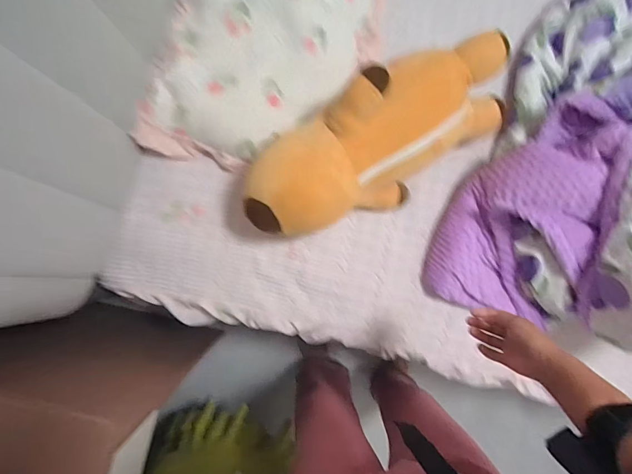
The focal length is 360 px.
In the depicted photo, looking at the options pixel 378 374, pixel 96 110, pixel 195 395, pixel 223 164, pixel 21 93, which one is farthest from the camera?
pixel 195 395

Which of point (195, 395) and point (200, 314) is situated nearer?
point (200, 314)

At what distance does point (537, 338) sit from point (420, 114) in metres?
0.482

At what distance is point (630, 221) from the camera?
25.54 inches

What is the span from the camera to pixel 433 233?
849mm

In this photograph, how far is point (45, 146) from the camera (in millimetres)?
576

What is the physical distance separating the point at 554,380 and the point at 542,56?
0.806 metres

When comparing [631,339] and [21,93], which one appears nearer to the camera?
[21,93]

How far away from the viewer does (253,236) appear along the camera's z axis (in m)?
0.822

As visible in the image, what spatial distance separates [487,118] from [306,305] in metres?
0.588

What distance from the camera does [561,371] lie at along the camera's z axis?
0.439m

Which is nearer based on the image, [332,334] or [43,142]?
[43,142]

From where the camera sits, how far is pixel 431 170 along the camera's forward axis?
85.4cm

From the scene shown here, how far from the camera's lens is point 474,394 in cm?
132.2

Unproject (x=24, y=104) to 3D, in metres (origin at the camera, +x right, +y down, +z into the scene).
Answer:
(-0.437, -0.198, 0.532)

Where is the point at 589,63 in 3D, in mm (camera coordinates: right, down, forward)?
(652, -415, 848)

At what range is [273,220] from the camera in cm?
68.3

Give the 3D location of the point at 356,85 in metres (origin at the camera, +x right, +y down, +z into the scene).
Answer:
(0.073, -0.270, 0.635)

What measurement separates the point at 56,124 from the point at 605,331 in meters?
1.085

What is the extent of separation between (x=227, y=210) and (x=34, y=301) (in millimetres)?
387

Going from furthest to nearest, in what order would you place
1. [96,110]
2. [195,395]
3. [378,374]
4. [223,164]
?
[195,395] → [378,374] → [223,164] → [96,110]

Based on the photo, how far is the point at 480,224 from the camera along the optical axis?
2.622 ft

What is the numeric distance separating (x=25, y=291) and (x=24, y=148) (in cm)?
23.2
